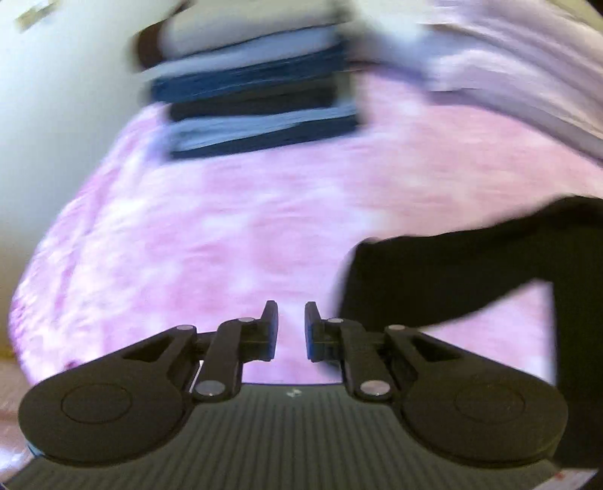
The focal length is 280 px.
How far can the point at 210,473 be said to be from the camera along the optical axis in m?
0.035

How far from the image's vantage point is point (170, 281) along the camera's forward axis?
274 mm

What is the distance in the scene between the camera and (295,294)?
255 millimetres

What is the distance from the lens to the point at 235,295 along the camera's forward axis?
0.853ft

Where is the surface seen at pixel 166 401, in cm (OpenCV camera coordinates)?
(-2.8, 3.7, 5.1)

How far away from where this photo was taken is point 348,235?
282 millimetres

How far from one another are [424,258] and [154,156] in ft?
1.300

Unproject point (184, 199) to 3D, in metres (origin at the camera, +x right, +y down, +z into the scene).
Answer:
(-0.134, -0.048, 0.334)

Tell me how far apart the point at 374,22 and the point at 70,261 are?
0.621m

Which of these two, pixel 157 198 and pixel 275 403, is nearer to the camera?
pixel 275 403

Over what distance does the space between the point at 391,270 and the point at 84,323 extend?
1.132ft

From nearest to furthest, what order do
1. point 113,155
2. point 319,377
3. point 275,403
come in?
1. point 275,403
2. point 319,377
3. point 113,155

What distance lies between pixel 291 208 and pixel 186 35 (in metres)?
0.238

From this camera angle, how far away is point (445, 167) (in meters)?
0.313

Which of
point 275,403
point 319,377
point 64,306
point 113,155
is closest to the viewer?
point 275,403

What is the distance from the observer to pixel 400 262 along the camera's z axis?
0.258m

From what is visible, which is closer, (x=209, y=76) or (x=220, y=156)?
(x=209, y=76)

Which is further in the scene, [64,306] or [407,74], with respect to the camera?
[407,74]

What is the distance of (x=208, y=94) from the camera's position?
1.011 ft

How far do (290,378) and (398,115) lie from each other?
1.243 ft

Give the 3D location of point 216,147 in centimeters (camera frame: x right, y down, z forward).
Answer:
(-10.5, -12.5, 36.8)

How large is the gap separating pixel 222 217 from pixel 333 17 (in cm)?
27.0

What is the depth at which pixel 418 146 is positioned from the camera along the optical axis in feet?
1.110
